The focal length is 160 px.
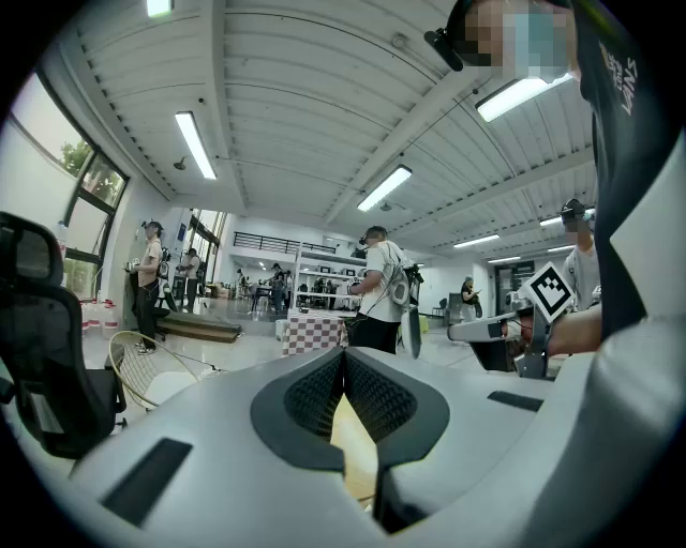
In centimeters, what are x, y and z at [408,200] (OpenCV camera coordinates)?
(135.9, -149.8, 311.1)

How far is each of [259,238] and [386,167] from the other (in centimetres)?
431.2

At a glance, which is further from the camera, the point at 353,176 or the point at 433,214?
the point at 433,214

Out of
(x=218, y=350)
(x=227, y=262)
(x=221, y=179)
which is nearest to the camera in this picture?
(x=218, y=350)

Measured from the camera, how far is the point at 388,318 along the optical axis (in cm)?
130.0

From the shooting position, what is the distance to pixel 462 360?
7.974 ft

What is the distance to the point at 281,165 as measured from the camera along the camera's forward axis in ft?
7.52

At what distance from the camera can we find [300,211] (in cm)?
391.3

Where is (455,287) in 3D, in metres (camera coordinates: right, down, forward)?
(3.868, 0.555, 4.998)

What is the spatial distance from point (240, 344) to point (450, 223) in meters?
5.53

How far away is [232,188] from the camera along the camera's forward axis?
274.0 cm

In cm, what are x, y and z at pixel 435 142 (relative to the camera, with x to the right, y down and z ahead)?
(120.8, -170.8, 163.0)

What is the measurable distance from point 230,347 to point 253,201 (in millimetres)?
3202

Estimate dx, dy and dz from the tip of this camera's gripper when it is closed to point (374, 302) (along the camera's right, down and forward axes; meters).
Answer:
(0.247, 0.206, 1.220)

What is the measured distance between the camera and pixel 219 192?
2.80m

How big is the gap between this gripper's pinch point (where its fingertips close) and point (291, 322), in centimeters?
173.1

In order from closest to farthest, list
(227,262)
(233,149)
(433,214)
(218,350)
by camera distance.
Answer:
(233,149) → (218,350) → (433,214) → (227,262)

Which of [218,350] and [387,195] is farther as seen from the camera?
[387,195]

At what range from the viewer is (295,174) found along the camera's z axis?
2545 mm

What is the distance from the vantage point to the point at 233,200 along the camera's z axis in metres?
3.17

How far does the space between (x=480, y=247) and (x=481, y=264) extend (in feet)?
2.33

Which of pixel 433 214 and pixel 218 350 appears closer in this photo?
pixel 218 350

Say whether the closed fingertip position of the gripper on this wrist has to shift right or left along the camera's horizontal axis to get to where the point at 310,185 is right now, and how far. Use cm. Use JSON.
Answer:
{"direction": "left", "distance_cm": 66.0}

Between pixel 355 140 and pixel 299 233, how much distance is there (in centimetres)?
391.7

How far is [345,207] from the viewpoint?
11.966 feet

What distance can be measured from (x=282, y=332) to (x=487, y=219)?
5540 millimetres

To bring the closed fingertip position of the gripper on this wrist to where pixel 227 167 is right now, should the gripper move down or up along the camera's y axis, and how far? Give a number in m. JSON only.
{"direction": "up", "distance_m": 1.696}
